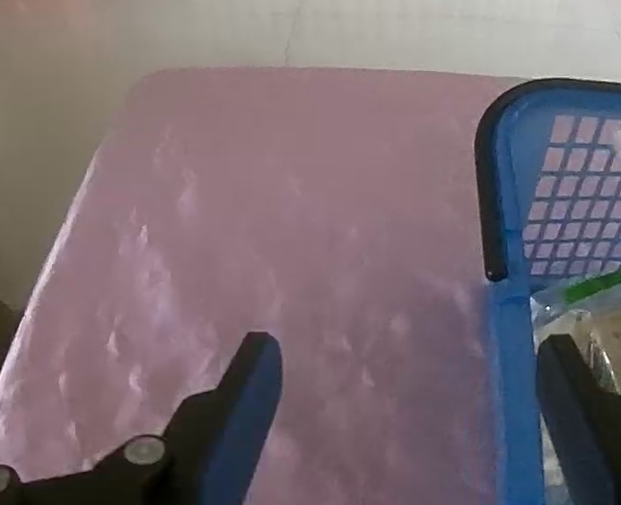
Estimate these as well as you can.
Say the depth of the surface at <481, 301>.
Looks like 29.1 cm.
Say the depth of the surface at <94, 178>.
Looks like 36.9 cm.
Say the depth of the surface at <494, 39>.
Looks like 108.8 cm.
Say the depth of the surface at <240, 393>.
Looks like 9.9 cm.
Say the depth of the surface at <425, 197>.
Looks like 33.1 cm.
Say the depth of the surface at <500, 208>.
Looks like 17.4 cm.
